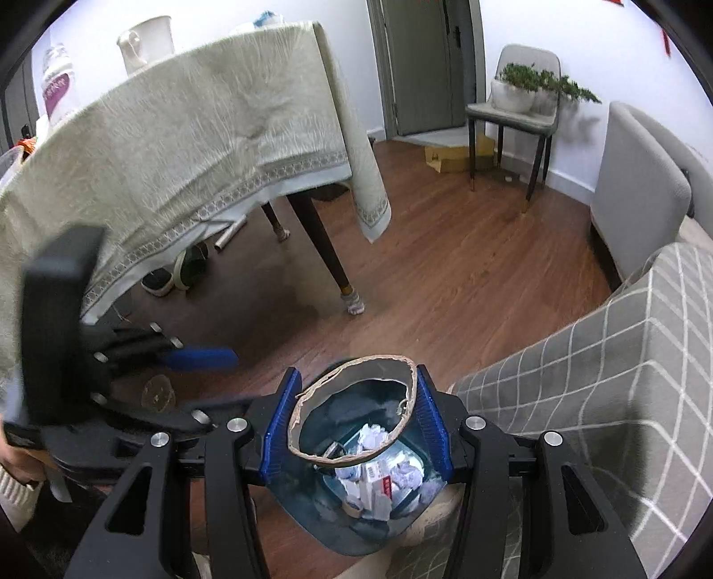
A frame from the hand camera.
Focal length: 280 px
How far is the spot at pixel (x=451, y=102) away from the spot at pixel (x=388, y=484)?
[A] 572 centimetres [B] 274 centimetres [C] 131 centimetres
Answer: [B]
How far is the spot at pixel (x=201, y=494) away from the spot at pixel (x=514, y=102)?
[A] 179 centimetres [B] 297 centimetres
Answer: [A]
How far is the spot at pixel (x=212, y=197) away from the spot at pixel (x=398, y=197)?
[A] 105 centimetres [B] 69 centimetres [C] 45 centimetres
Answer: [A]
Is the spot at pixel (x=388, y=484) farther from the camera than the spot at pixel (x=576, y=362), or is it the other way around?
[A] the spot at pixel (x=576, y=362) [B] the spot at pixel (x=388, y=484)
Answer: [B]
Find out if the spot at pixel (x=451, y=102) is farther than 400 centimetres from the camera
[A] No [B] Yes
Answer: [A]
Looking at this photo, what's the depth of the spot at pixel (x=514, y=102)?
[A] 38 centimetres [B] 82 centimetres
Answer: [B]
how about the spot at pixel (x=398, y=197), is it farther than 200 centimetres from the camera
[A] No [B] Yes
Answer: [A]
